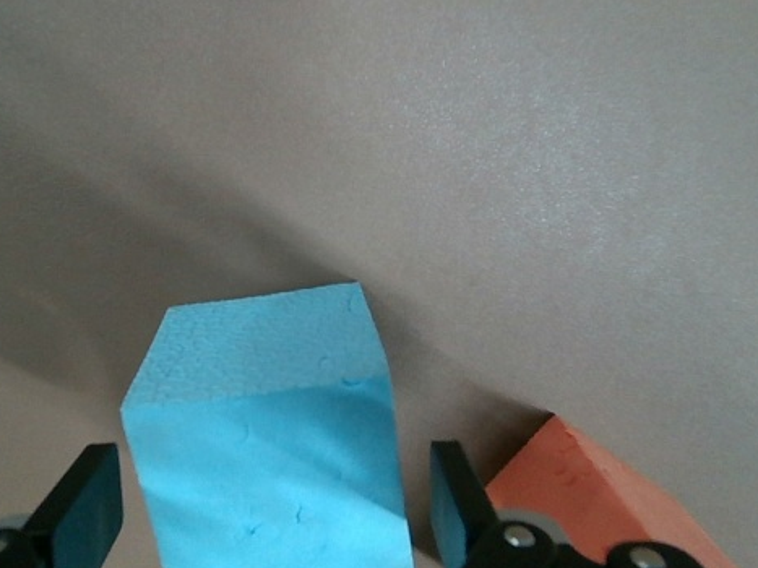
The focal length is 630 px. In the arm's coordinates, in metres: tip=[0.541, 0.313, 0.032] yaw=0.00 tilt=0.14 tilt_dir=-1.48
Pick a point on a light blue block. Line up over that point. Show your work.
Light blue block: pixel (257, 406)
Where the gripper would land: (275, 458)
Gap right in the image ≈ -0.002 m
Gap up in the image ≈ 0.029 m
Image right, in the arm's axes = (cos(yaw), sin(yaw)) = (cos(0.00), sin(0.00)) = (1.000, 0.000)
Image up, in the arm's axes = (-sin(yaw), cos(yaw)) = (0.000, 1.000)
Move = gap right × image right + gap up × image up = -0.002 × (1.000, 0.000) + 0.029 × (0.000, 1.000) = (-0.002, 0.029) m
Target = tip + move = (0.541, 0.313) + (-0.002, 0.029) = (0.539, 0.342) m
Distance to move = √((-0.002)² + 0.029²) = 0.029 m
Already lined up (within 0.02 m)? 0.029 ≥ 0.02, so no
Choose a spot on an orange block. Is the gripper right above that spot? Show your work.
Orange block: pixel (564, 477)
Where the gripper would land: (275, 458)
Gap right in the image ≈ 0.083 m
Gap up in the image ≈ -0.019 m
Image right, in the arm's axes = (cos(yaw), sin(yaw)) = (cos(0.00), sin(0.00)) = (1.000, 0.000)
Image up, in the arm's axes = (-sin(yaw), cos(yaw)) = (0.000, 1.000)
Move = gap right × image right + gap up × image up = 0.083 × (1.000, 0.000) + (-0.019) × (0.000, 1.000) = (0.083, -0.019) m
Target = tip + move = (0.541, 0.313) + (0.083, -0.019) = (0.624, 0.294) m
Distance to move = √(0.083² + (-0.019)²) = 0.085 m
Lined up (within 0.02 m)? 0.085 ≥ 0.02, so no
